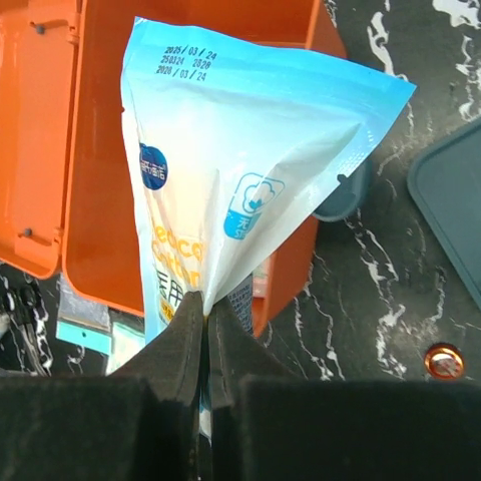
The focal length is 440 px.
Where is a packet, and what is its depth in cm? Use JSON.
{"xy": [257, 120], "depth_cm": 12.4}
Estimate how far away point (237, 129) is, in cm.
12.6
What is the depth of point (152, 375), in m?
0.08
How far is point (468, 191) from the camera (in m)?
0.31
